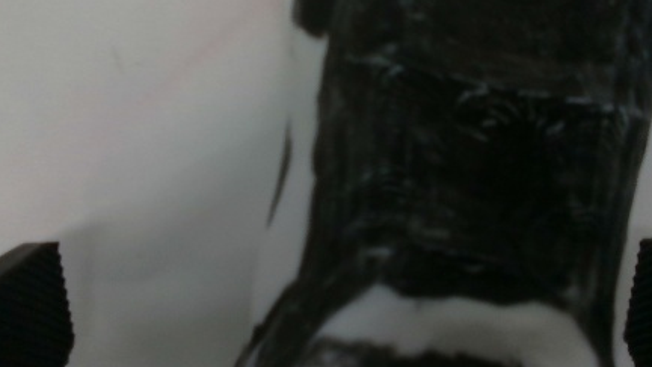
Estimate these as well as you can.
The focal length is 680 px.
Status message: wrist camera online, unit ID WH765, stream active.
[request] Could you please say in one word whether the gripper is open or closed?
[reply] Open
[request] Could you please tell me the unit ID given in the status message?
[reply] The unit ID given in the status message is WH765.
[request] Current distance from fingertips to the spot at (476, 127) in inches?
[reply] 1.8 inches
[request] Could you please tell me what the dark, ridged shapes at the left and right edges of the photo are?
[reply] Gripper fingers
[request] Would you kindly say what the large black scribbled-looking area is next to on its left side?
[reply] The large black area is next to a plain, pale whitish surface.
